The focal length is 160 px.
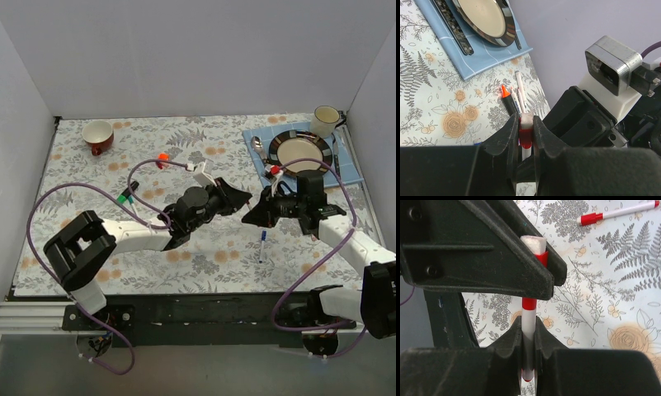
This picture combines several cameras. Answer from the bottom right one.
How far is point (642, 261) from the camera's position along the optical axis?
0.218 m

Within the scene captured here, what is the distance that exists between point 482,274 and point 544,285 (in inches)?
1.37

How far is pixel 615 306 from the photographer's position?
8.75 inches

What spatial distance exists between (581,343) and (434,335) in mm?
374

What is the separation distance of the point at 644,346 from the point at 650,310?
4.7 centimetres

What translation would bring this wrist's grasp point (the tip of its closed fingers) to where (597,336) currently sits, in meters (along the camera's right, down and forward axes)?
(0.096, 0.032, 0.076)

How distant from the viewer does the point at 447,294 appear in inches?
16.77

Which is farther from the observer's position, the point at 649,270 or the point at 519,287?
the point at 649,270

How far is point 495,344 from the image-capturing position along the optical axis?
0.084 meters

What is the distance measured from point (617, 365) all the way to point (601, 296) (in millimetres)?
220

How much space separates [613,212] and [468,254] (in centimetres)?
25.5

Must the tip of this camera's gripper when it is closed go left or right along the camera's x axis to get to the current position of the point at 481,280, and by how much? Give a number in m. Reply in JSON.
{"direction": "left", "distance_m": 0.025}

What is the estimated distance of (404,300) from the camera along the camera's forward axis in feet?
1.783

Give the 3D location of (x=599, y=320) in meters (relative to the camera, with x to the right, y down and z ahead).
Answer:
(0.099, 0.029, 0.229)

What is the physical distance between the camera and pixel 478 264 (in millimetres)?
83

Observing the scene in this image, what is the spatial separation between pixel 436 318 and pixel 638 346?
448 mm

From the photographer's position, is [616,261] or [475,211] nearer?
[475,211]

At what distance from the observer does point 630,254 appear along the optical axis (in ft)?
0.747

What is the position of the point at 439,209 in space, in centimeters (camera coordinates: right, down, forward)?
(-4.6, -4.5, 7.9)

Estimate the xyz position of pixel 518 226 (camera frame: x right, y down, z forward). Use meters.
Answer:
(-0.007, -0.041, 0.090)

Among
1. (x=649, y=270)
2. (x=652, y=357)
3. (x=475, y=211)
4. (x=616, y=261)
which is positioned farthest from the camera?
(x=616, y=261)

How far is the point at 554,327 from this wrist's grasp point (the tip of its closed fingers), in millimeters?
120

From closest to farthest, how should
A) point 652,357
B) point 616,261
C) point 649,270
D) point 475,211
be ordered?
point 475,211 → point 652,357 → point 649,270 → point 616,261

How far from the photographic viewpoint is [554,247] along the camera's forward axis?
0.293 m

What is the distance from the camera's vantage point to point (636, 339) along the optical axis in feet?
0.663

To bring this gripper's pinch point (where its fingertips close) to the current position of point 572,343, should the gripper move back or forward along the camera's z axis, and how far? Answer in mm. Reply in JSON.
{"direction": "forward", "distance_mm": 90}

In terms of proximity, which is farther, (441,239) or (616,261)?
(616,261)
